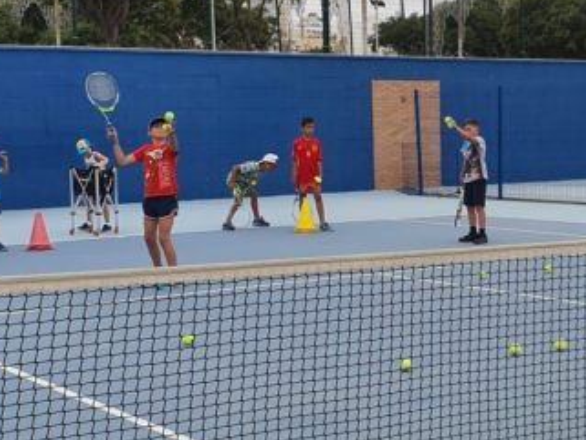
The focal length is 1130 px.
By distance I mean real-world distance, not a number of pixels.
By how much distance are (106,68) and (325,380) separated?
1592 centimetres

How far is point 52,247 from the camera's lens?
580 inches

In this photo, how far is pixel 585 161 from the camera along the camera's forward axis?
27.5 m

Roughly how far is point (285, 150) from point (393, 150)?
2.91 m

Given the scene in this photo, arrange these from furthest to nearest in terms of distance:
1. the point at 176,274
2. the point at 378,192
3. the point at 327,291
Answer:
the point at 378,192
the point at 327,291
the point at 176,274

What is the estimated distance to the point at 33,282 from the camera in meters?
3.96

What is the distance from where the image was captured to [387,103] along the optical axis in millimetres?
25235

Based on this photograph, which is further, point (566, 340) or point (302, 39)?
point (302, 39)

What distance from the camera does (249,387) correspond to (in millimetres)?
6477

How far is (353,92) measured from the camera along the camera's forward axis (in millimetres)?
24768

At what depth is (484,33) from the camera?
124 ft

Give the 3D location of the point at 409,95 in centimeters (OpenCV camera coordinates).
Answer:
(266, -283, 2551)

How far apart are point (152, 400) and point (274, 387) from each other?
1034 millimetres

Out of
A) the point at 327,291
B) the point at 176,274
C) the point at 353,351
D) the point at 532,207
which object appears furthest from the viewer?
the point at 532,207

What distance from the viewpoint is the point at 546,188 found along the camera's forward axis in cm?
2516

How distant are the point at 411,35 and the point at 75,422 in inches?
992

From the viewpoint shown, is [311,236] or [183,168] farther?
[183,168]

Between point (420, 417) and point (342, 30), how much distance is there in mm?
20997

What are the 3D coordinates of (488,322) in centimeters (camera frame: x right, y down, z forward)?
(155, 81, 893)

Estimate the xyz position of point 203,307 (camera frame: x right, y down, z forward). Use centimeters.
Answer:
(-76, 75, 963)

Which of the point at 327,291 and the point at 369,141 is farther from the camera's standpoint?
the point at 369,141

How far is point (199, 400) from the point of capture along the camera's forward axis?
6.67 metres

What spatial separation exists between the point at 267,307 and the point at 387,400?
292 cm
